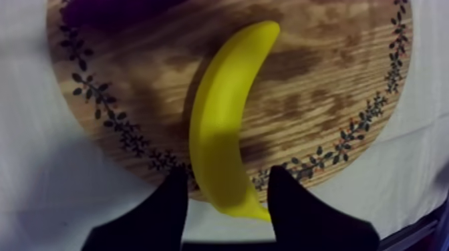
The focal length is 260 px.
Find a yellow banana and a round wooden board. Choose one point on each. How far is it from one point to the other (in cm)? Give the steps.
Yellow banana: pixel (224, 127), depth ≈ 16.5 cm
Round wooden board: pixel (321, 73), depth ≈ 20.8 cm
Difference across the image ≈ 9.6 cm
Depth difference = 20.8 − 16.5 = 4.3 cm
Distance = √(difference across the image² + depth difference²) = √(9.6² + 4.3²) = 10.5 cm
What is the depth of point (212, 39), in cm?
18.7
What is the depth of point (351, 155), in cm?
22.1
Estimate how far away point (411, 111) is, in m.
0.236
